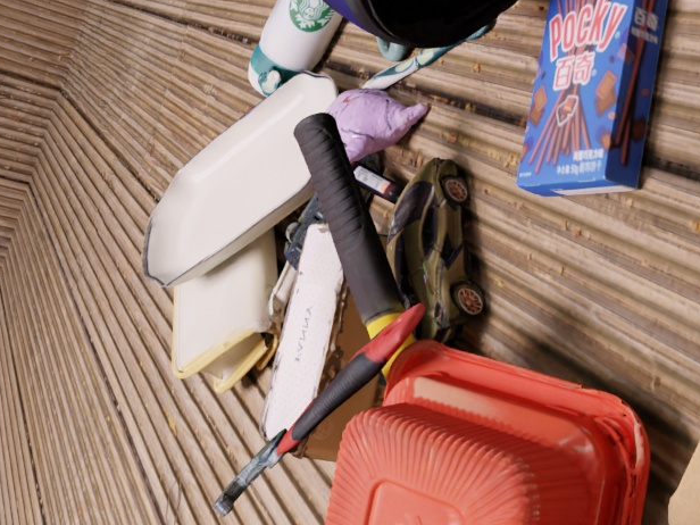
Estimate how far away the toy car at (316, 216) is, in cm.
86.5
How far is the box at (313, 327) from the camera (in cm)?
77.0
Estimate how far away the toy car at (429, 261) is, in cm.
70.7
